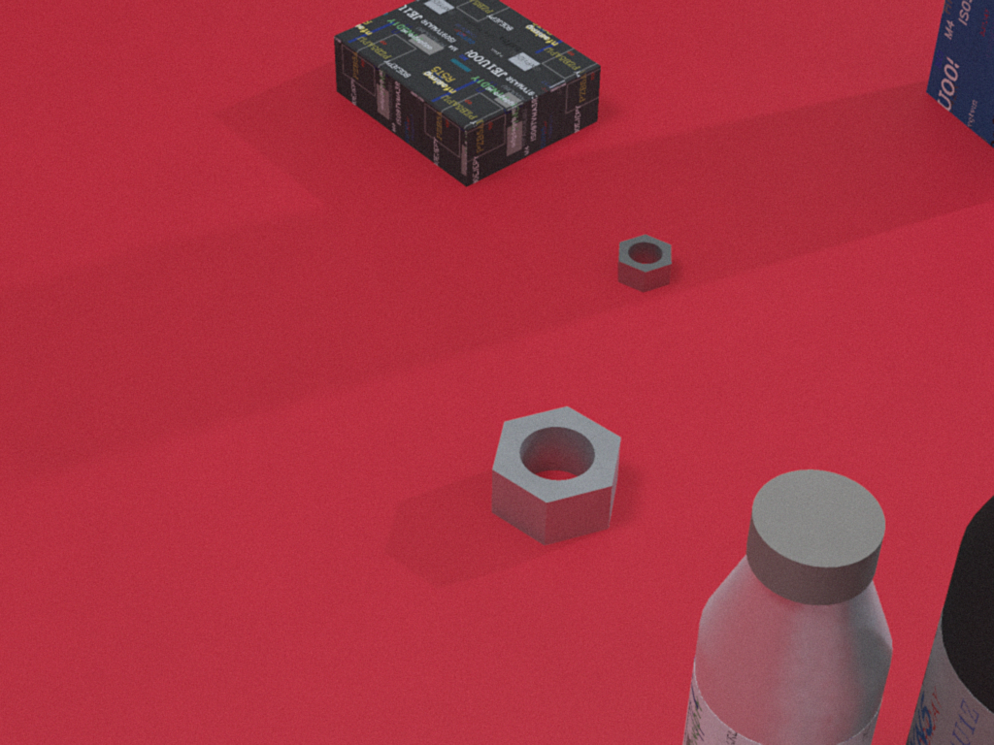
### Given the bottle at [796, 623] and the box at [467, 82], return the one farther from the camera.
box

### Say which is nearer to the lens: the nut at [548, 499] or the spot at pixel [862, 534].
spot at pixel [862, 534]

### Could you estimate how far the spot at pixel [791, 660] is from the camera in cm? Just the number.
43.5

